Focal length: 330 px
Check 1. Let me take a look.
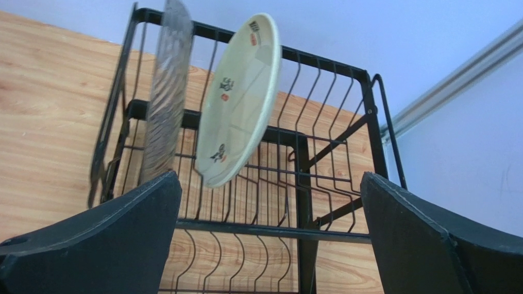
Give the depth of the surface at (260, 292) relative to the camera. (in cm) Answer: 46.5 centimeters
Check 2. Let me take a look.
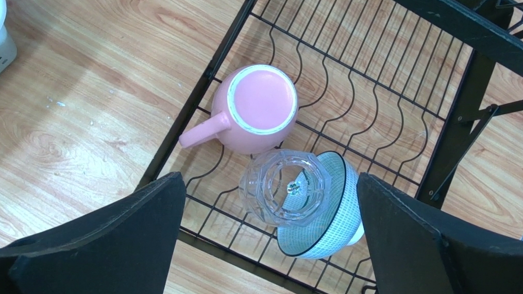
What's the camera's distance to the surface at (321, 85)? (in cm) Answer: 41.1 centimeters
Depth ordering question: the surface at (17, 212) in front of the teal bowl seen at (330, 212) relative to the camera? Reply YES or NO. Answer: NO
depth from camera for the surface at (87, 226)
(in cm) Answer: 8.8 centimeters
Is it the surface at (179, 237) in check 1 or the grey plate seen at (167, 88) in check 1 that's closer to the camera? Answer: The grey plate seen at (167, 88) in check 1
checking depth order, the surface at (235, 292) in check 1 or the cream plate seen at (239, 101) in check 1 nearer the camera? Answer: The cream plate seen at (239, 101) in check 1
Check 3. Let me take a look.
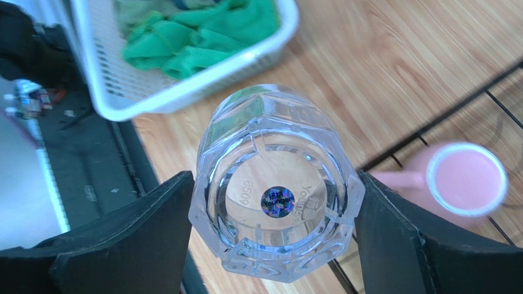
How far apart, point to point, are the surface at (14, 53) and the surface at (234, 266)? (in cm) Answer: 48.4 centimeters
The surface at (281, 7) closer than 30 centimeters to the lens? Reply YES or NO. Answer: NO
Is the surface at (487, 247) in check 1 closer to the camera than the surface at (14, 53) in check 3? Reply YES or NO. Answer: YES
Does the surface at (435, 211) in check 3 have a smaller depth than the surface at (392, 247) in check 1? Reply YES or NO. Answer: NO
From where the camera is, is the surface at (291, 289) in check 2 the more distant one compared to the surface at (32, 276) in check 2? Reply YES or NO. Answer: YES
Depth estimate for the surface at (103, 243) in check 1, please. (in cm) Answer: 8.5 centimeters
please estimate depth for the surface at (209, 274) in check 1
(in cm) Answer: 46.0 centimeters
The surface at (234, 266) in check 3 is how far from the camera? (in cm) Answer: 12.7 centimeters
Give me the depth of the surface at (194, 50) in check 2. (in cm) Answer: 39.4 centimeters
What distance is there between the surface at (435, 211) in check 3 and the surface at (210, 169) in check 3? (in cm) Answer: 22.6 centimeters
